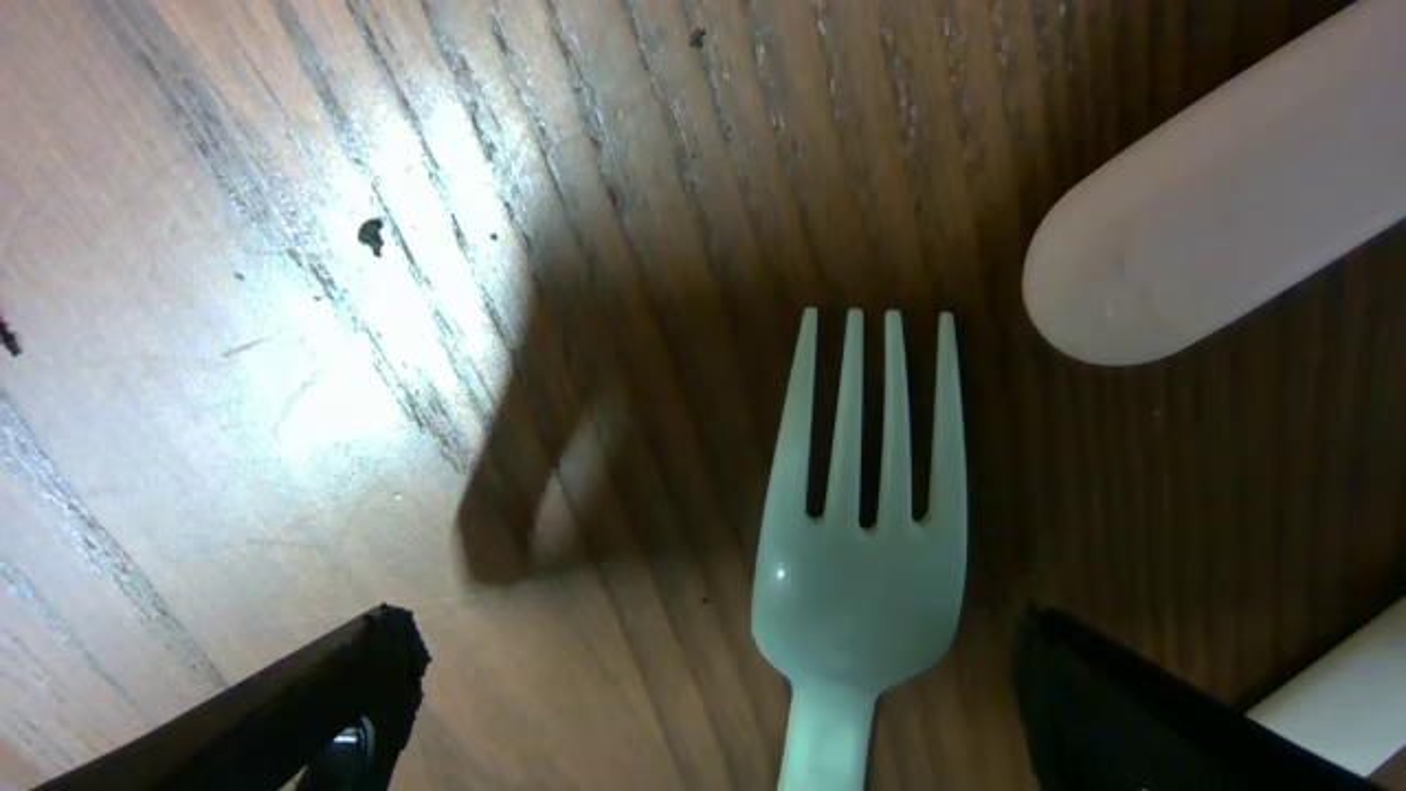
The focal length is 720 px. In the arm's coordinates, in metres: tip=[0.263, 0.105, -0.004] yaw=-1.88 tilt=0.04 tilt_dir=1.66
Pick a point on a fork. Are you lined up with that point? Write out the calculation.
Fork: at (857, 592)
Going straight down, the gripper lands at: (704, 603)
Gap right in the picture: about 0.019 m
Gap up in the picture: about 0.014 m
Picture right, in the arm's axes = (cos(yaw), sin(yaw)) = (cos(-1.88), sin(-1.88)) = (-0.304, -0.953)
Picture up, in the arm's axes = (-sin(yaw), cos(yaw)) = (0.953, -0.304)
Move = gap right * picture right + gap up * picture up = 0.019 * (-0.304, -0.953) + 0.014 * (0.953, -0.304) = (0.008, -0.022) m
New position = tip + move = (0.263, 0.105) + (0.008, -0.022) = (0.271, 0.083) m
Distance to move = sqrt(0.008^2 + (-0.022)^2) = 0.023 m
Lined up (within 0.02 m)? 0.023 >= 0.02, so no
